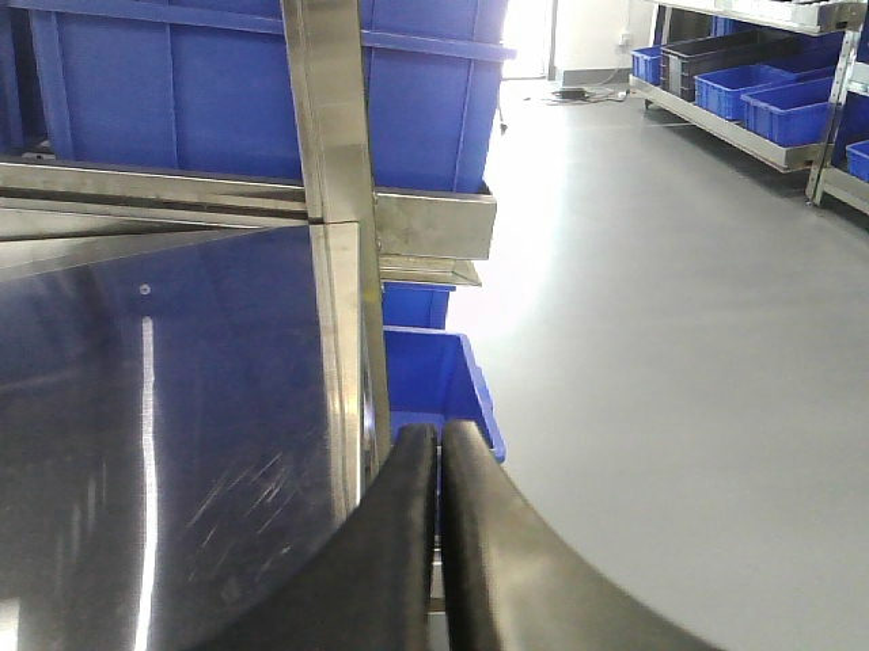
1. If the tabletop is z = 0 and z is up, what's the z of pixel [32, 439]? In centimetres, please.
Its height is 0.0 cm.
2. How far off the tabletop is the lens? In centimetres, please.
It's 23.3 cm up.
